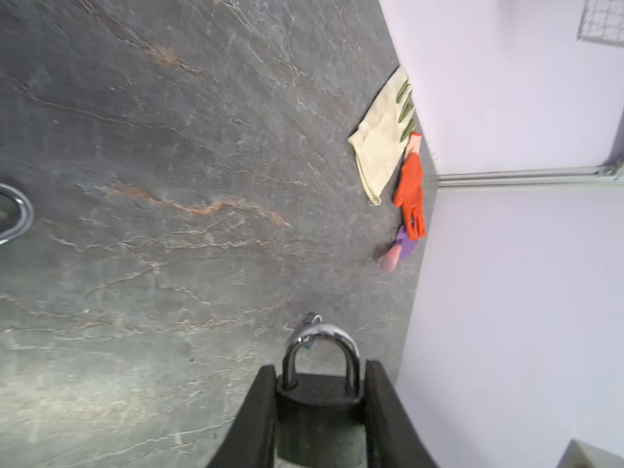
**Question:** How much further from the camera does the point at column 195, row 426 appear to be than the black padlock @ column 318, row 405? Roughly is fine. Tell me briefly.
**Answer:** by 16 centimeters

**Question:** How far from the black padlock @ column 318, row 405 is the point at column 292, row 420? Roughly is fine. Tell me briefly.
**Answer:** Approximately 1 centimeter.

**Question:** What's the camera depth reading for the point at column 135, row 225? Roughly is fine. Tell me briefly.
**Answer:** 19 centimeters, roughly.

**Question:** So how far is the point at column 195, row 426 from the point at column 447, row 272? Roughly is fine. Tell me briefly.
**Answer:** Close to 67 centimeters.

**Question:** Which is closer to where the photo was taken from, the point at column 292, row 420 or the point at column 295, row 141? Tell me briefly.
**Answer:** Looks like the point at column 292, row 420.

